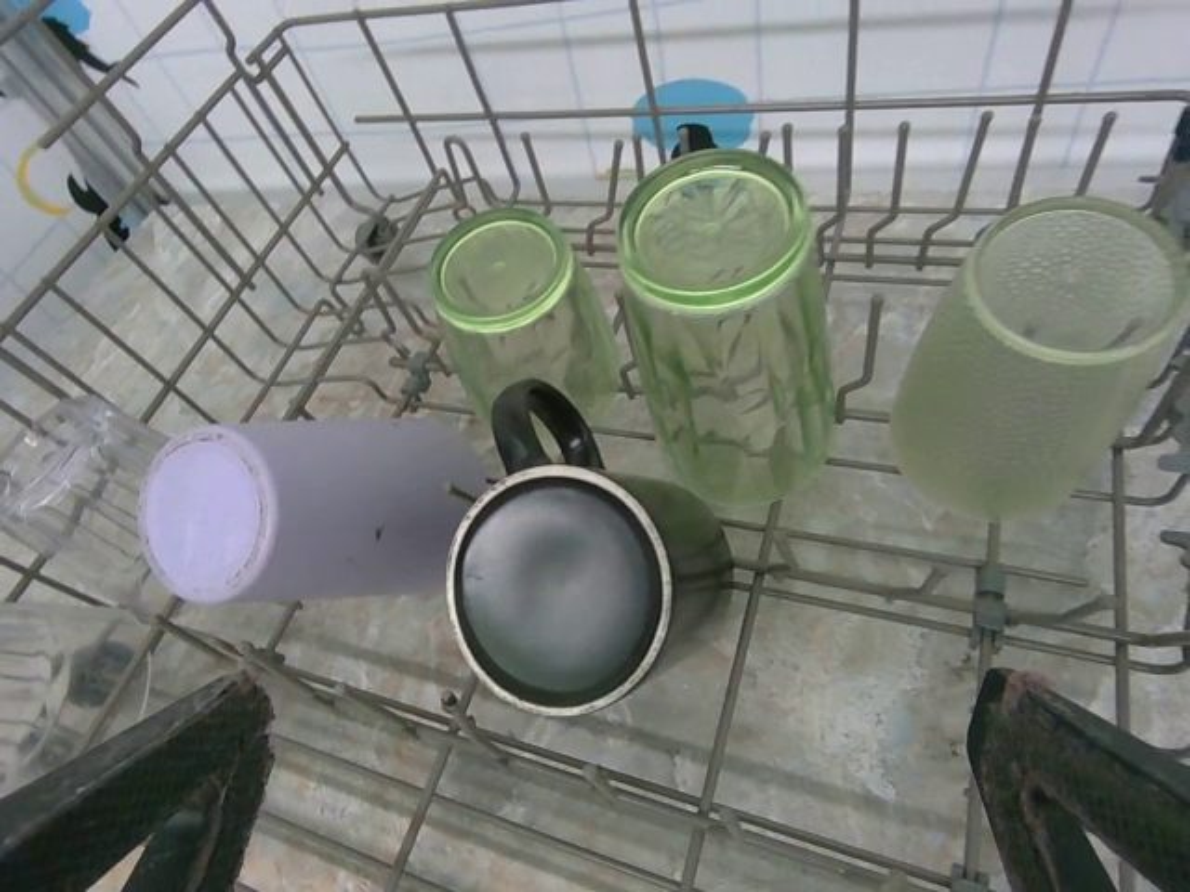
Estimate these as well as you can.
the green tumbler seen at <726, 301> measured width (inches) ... 2.7
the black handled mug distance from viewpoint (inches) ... 9.1
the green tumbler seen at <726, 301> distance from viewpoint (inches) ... 8.6
